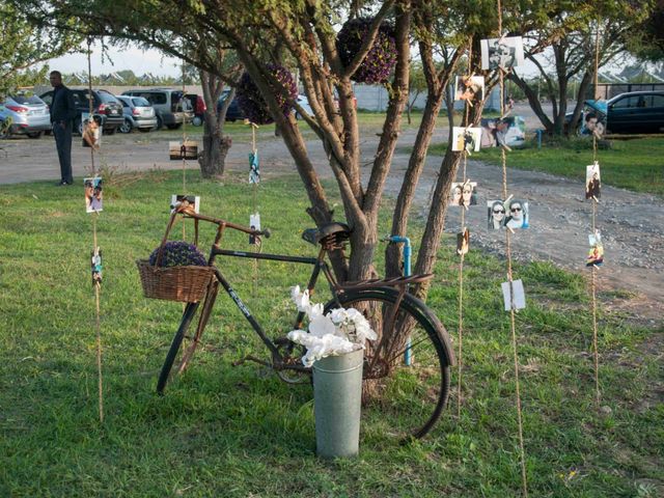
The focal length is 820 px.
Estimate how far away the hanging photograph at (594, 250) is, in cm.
460.5
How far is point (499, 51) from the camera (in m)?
3.868
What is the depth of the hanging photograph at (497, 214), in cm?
405.5
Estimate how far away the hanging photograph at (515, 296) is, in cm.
401.2
